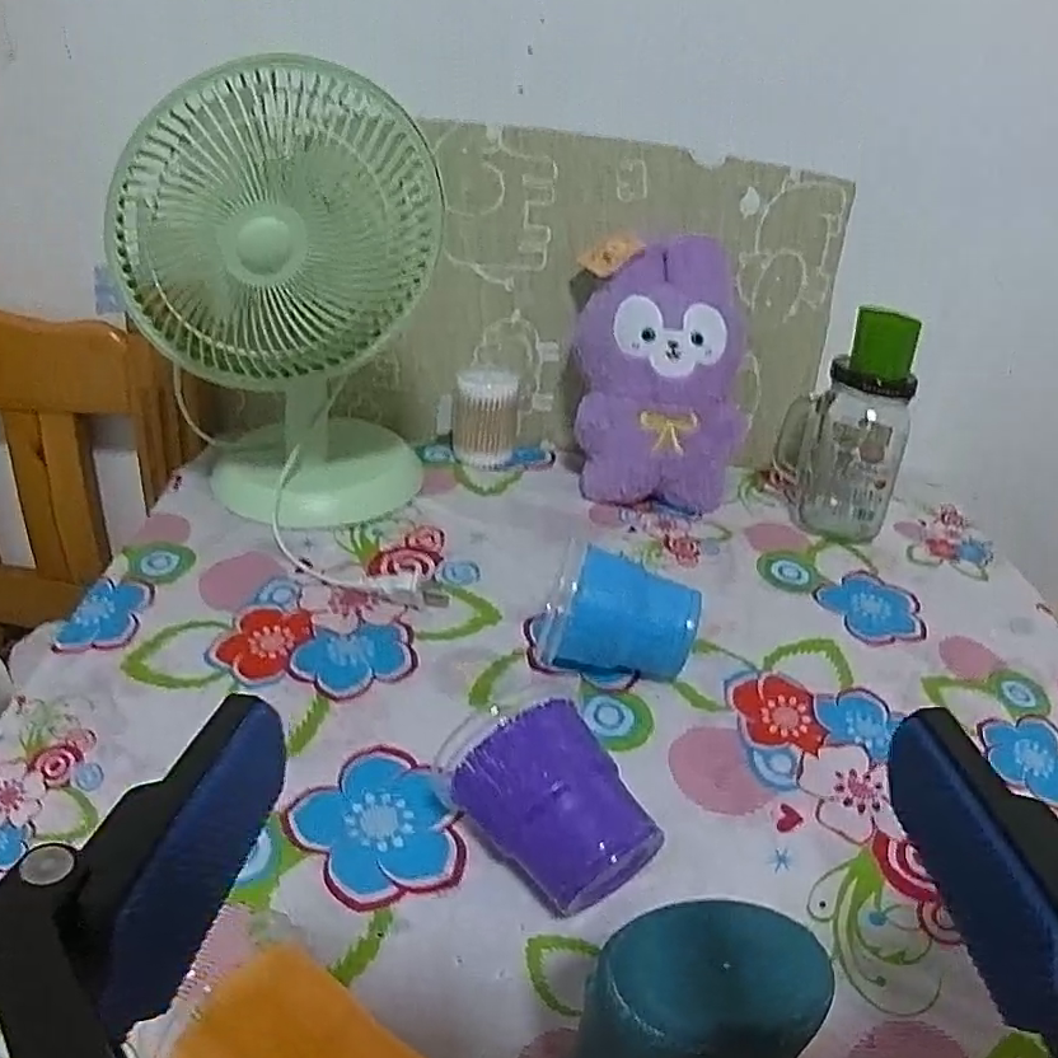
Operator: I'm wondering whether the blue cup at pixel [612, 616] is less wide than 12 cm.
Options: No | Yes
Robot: Yes
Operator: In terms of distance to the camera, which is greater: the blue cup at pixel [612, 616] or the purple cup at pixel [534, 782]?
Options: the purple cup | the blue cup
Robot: the blue cup
